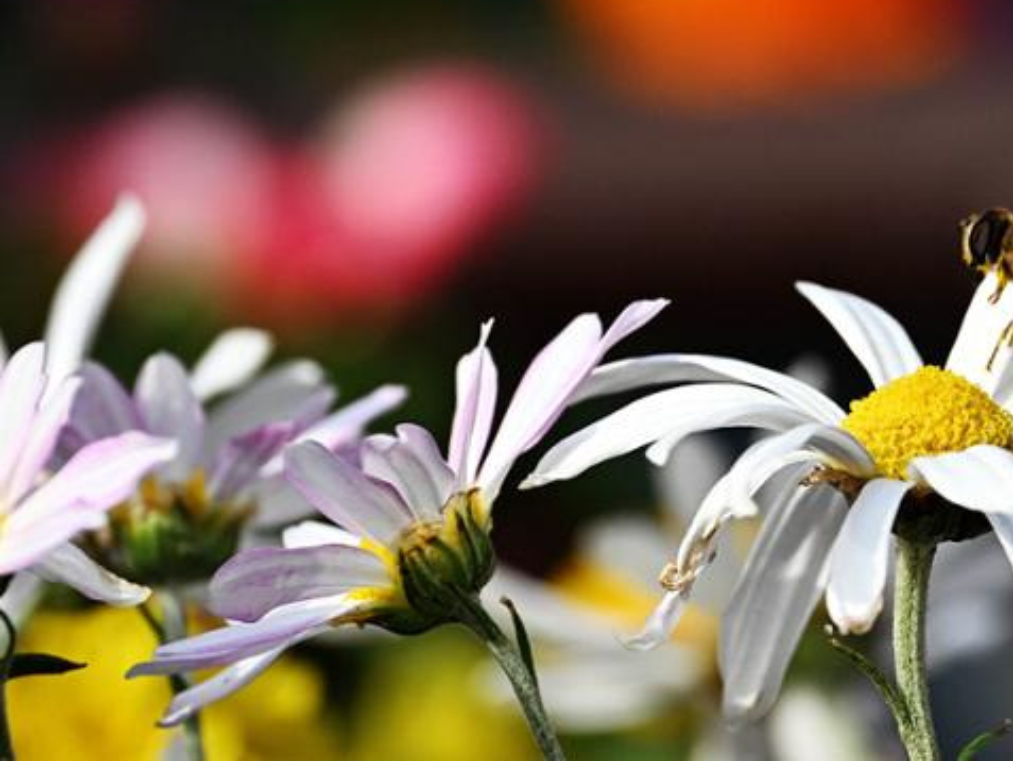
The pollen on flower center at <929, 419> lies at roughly 210 millimetres from the camera.
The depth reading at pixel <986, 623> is 304 millimetres.
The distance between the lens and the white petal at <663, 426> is 202 millimetres.
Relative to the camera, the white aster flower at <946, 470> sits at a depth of 199 millimetres.
